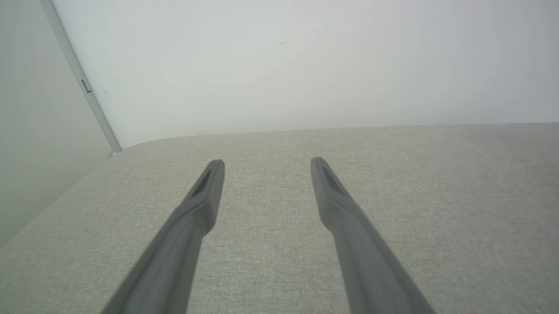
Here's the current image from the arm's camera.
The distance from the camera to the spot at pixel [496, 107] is 58.6 cm.
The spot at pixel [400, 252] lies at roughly 20.6 cm from the camera.
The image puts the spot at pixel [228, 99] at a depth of 62.1 cm.
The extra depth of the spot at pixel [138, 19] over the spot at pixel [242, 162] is 15.7 cm.
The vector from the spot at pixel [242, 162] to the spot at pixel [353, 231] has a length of 30.2 cm.
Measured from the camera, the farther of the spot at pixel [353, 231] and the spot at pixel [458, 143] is the spot at pixel [458, 143].
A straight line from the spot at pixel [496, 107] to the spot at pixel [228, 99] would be 75.6 cm long.
